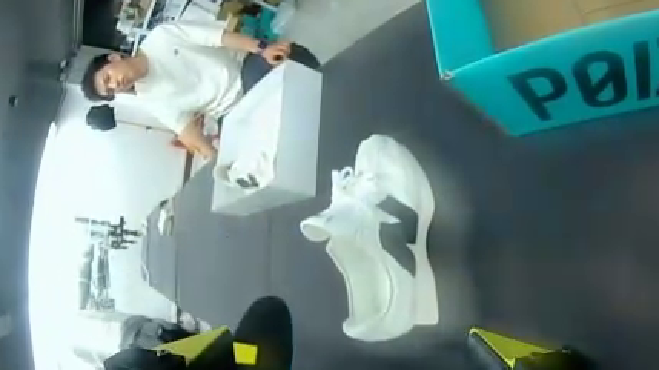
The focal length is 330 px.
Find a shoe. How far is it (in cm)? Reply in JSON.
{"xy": [380, 237], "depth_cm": 38.4}
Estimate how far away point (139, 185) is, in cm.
413.5
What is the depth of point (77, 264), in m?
1.213
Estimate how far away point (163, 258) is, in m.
2.037
